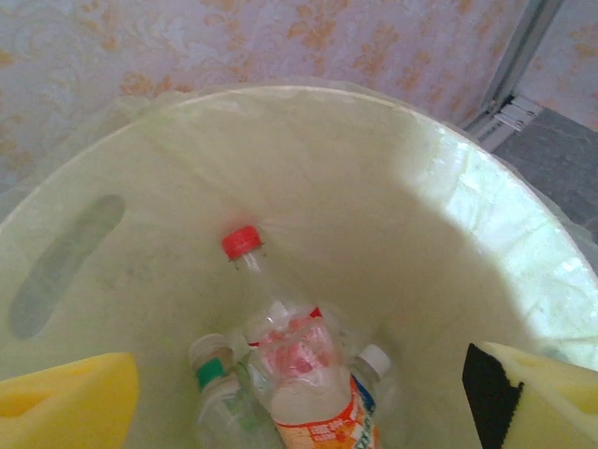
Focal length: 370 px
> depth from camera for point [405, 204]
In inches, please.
9.0 in.
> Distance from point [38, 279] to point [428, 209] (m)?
0.217 m or so.
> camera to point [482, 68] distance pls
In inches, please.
It's about 21.2 in away.
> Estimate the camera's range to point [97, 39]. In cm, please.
Close to 17.7 cm.
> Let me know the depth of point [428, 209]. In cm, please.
The depth is 21.7 cm.
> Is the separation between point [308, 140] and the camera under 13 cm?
no
